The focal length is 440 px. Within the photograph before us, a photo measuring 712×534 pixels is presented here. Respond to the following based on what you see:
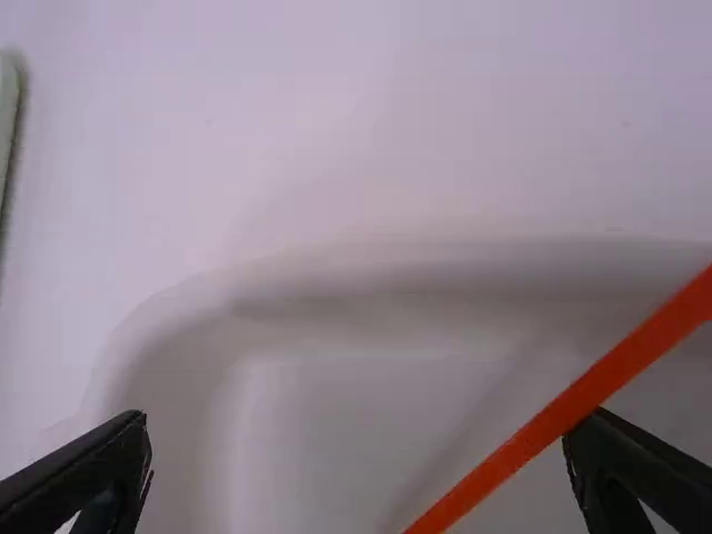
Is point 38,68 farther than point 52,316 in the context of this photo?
Yes

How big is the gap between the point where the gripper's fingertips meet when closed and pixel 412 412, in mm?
41

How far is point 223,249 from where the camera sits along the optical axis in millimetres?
175

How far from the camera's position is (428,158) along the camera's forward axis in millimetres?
145

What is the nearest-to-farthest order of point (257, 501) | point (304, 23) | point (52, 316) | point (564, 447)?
point (564, 447), point (257, 501), point (304, 23), point (52, 316)

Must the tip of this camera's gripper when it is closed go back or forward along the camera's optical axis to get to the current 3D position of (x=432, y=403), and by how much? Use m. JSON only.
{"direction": "forward", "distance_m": 0.035}

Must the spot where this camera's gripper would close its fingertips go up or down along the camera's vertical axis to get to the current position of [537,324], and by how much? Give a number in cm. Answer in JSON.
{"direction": "up", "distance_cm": 2.0}

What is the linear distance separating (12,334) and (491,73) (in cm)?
25.6

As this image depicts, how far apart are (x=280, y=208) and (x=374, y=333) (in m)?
0.063

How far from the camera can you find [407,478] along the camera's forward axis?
129mm

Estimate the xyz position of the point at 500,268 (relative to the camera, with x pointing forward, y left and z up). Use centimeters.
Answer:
(13.0, -4.2, 0.1)

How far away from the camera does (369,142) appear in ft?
0.509

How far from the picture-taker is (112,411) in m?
0.131

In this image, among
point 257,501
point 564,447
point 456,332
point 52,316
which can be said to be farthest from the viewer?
point 52,316

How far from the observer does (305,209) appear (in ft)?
0.531

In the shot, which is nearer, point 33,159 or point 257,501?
point 257,501

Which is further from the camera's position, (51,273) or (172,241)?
(51,273)

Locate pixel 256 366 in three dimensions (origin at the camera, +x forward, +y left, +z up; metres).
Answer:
(0.153, 0.035, -0.033)

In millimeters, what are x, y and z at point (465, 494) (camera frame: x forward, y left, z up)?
(118, -29, -61)

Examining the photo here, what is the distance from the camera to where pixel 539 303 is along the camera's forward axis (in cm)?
12.2

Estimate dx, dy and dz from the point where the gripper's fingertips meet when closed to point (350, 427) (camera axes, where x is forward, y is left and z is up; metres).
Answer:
(0.044, 0.003, -0.015)

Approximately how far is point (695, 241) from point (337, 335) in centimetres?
10.2

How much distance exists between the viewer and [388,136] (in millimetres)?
152

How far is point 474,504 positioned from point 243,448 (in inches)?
3.17

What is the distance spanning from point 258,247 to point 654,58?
140 millimetres

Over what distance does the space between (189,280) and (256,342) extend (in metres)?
0.055

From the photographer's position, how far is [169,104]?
0.658ft
